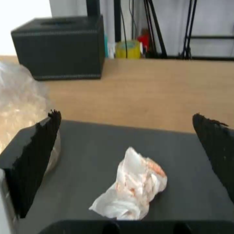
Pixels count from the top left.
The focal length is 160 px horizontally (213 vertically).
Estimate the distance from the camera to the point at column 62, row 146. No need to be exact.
About 9 inches.
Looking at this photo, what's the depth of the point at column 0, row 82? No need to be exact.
About 6 inches.
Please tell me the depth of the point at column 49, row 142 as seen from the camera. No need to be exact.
About 4 inches.
